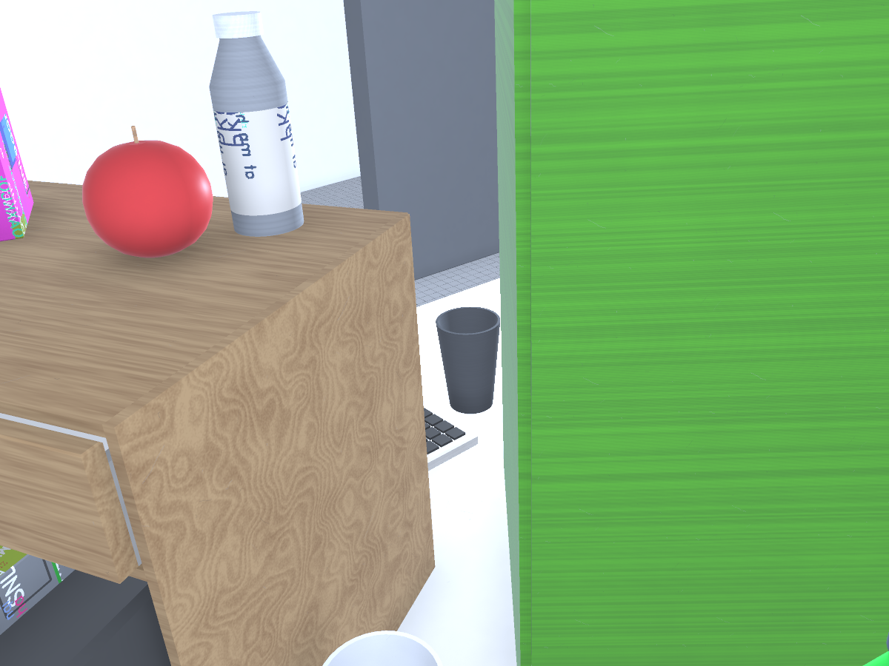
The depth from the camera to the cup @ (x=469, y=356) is 0.898 metres.
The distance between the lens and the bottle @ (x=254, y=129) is 0.510 metres.
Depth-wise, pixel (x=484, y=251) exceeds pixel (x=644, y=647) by 2.653 metres.
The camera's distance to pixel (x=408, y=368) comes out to 0.603 metres.
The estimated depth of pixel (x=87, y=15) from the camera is 3.224 metres.
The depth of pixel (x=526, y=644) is 0.526 metres.
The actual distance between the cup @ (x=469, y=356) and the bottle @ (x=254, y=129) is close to 0.445 metres.
